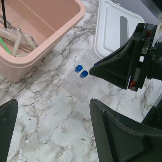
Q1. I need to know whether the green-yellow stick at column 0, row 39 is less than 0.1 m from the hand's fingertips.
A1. No

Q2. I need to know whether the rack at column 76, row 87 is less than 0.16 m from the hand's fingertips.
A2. No

